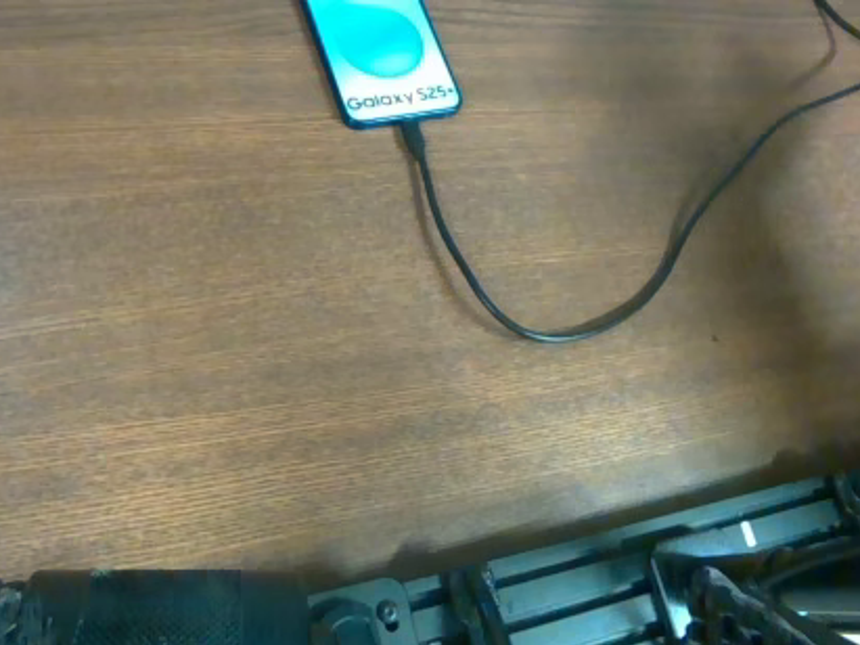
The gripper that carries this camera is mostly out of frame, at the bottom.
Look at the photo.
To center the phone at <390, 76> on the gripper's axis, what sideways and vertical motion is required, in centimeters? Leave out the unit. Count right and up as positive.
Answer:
(0.8, 5.6)
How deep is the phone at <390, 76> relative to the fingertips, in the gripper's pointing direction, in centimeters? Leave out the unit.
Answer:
36.9
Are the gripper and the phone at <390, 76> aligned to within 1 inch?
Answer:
no
